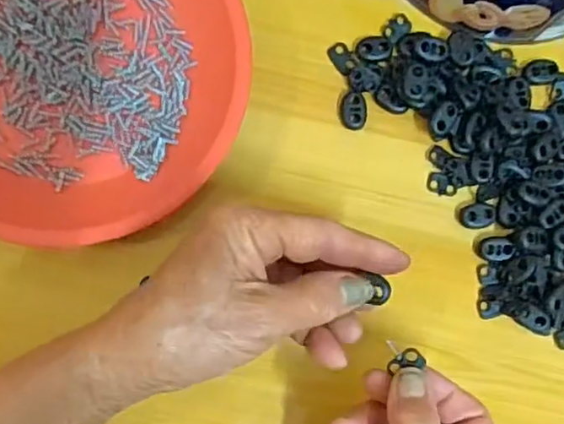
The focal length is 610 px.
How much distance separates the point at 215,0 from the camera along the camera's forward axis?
344 mm

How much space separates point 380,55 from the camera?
369mm

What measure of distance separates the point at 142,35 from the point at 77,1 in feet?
0.127

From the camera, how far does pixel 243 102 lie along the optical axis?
33.5 centimetres

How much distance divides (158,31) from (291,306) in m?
0.186

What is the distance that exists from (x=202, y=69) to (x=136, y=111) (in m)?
0.044

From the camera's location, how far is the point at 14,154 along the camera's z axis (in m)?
0.337

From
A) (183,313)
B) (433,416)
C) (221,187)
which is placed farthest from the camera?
(221,187)

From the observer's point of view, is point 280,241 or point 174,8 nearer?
point 280,241

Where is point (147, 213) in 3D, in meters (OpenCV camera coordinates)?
(-0.071, 0.001, 0.321)

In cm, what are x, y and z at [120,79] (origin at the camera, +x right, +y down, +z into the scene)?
(-9.0, -7.3, 34.8)

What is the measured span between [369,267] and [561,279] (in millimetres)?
145

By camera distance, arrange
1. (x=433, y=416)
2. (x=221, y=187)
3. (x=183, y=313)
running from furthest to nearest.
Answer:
(x=221, y=187) → (x=433, y=416) → (x=183, y=313)

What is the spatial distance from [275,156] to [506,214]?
0.142m

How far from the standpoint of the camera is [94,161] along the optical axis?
0.341 meters

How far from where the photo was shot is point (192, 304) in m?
0.247

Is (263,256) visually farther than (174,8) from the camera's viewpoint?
No

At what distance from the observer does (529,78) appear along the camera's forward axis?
38.0cm

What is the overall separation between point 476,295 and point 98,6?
0.272m

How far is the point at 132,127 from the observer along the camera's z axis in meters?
0.344

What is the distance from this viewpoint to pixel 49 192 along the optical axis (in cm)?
33.3

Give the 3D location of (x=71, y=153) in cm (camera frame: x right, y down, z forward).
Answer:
(-11.6, -3.2, 33.9)
